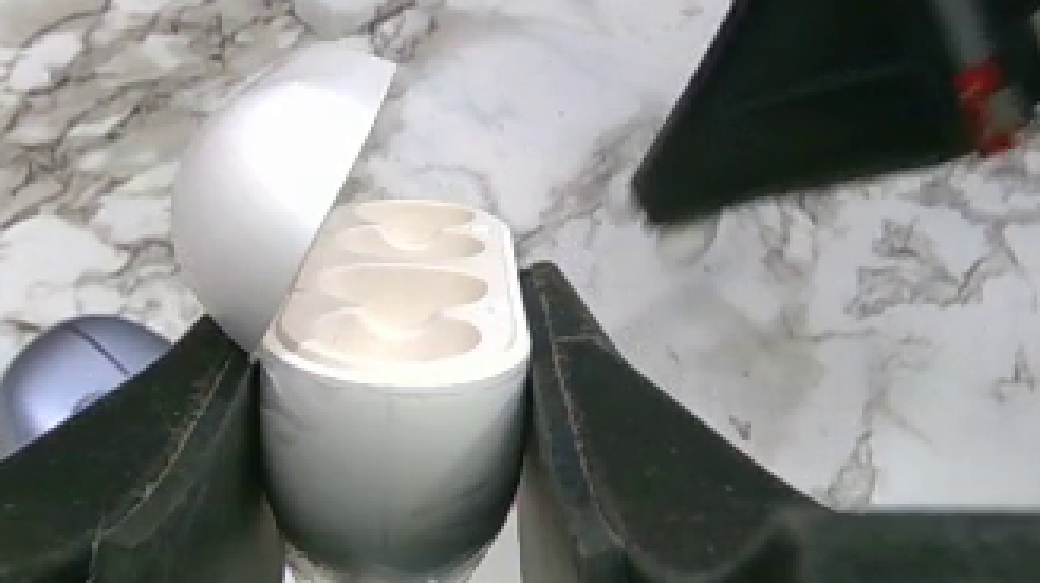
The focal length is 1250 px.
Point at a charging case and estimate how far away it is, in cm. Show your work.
Pixel: (382, 315)
Endpoints: (277, 69), (466, 574)
Size in the image = √((466 − 277)² + (574 − 69)²) = 539 px
Actual size ≈ 4.8 cm
Depth = focal length × actual size ÷ size in the image = 1250 × 4.8 ÷ 539 = 11.1 cm
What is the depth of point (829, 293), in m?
0.442
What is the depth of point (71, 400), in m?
0.280
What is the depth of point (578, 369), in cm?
10.9
